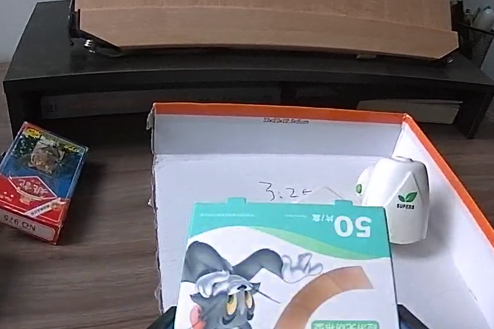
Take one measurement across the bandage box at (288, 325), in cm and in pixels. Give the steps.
True size ≈ 6.6 cm
Opposite edges: (174, 325), (398, 325)
Apparent size = 398 − 174 = 224 px
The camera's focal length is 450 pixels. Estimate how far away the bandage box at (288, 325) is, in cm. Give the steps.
Distance = focal length × true size / apparent size = 450 × 6.6 / 224 = 13.3 cm
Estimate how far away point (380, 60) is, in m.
0.416
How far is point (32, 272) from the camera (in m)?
0.257
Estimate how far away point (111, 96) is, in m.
0.378
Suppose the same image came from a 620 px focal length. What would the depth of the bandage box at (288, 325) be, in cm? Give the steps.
Distance = focal length × true size / apparent size = 620 × 6.6 / 224 = 18.3 cm
